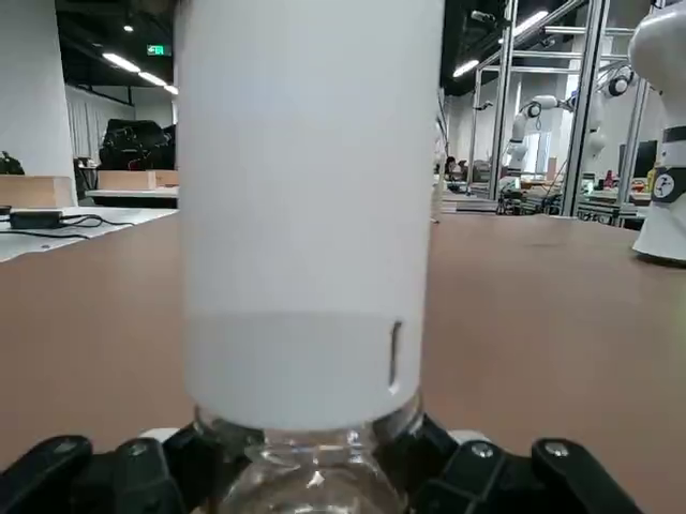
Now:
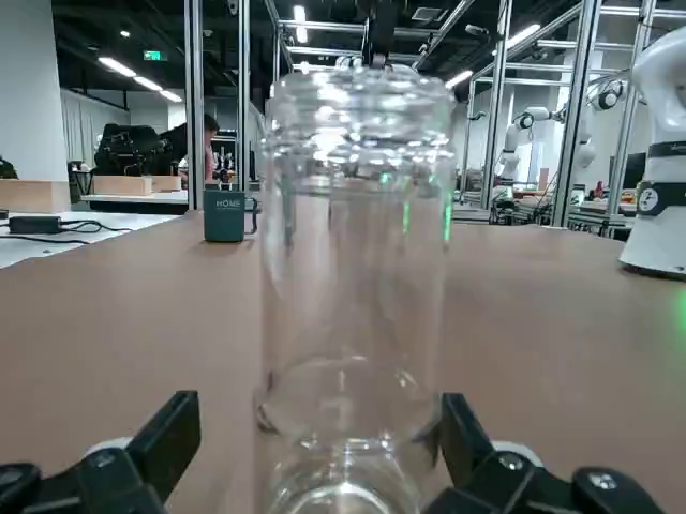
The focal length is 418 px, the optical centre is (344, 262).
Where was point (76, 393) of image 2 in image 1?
[60, 392]
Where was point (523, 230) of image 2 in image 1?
[531, 221]
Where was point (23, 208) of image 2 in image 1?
[26, 204]
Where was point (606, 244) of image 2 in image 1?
[617, 234]
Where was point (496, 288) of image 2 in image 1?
[505, 279]
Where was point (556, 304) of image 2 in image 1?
[568, 295]
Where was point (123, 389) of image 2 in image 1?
[111, 387]
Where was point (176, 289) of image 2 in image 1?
[173, 283]
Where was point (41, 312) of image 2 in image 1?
[33, 307]
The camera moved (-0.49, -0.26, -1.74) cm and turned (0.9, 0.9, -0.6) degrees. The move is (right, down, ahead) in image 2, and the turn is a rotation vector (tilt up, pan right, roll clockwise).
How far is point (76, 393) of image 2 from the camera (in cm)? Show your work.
Same point in image 1: (60, 392)
Lens distortion: small
Without the rotation = (60, 392) rotated by (-0.9, -0.9, 0.6) degrees = (47, 398)
Parallax in x = 47 - 76 = -29 px
Pixels from centre = 47 - 344 = -297 px
Depth = (focal length * move right - pixels from centre * move ahead) / parallax = (418 * (-0.49) - (-297) * (-1.74)) / (-29) = (-204.82 - 516.78) / (-29) = -721.6 / (-29) = 24.9 cm
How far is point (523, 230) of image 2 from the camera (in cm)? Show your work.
Same point in image 1: (531, 221)
Lens distortion: small
Without the rotation = (531, 221) rotated by (-0.9, -0.9, 0.6) degrees = (523, 230)
Parallax in x = 523 - 523 = 0 px, too small to triangulate
Depth by eye: about 126.5 cm
